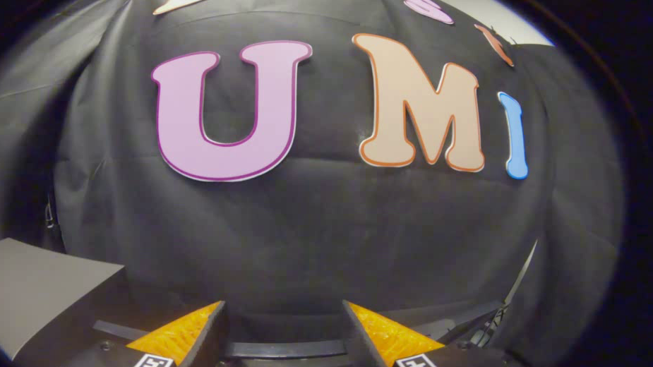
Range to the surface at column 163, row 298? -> 331 mm
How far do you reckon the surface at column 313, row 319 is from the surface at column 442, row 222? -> 339 mm
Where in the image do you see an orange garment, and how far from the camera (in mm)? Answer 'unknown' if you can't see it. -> unknown
